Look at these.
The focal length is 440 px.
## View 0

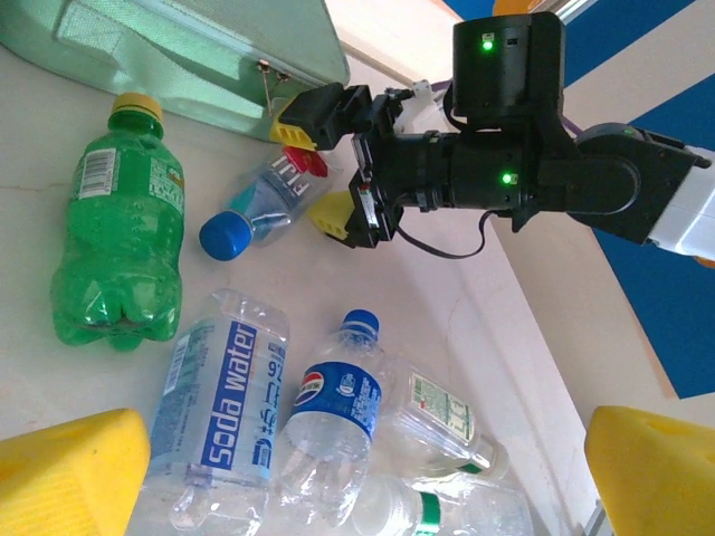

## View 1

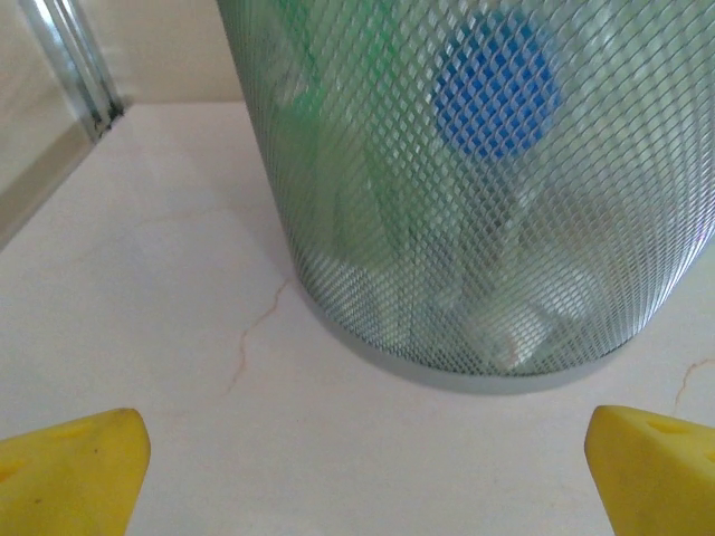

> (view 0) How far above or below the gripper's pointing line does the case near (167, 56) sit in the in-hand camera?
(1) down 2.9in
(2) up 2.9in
(2)
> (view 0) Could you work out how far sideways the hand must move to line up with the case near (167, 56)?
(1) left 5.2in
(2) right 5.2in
(1)
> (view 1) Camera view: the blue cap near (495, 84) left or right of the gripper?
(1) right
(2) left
(1)
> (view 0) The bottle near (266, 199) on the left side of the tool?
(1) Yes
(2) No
(1)
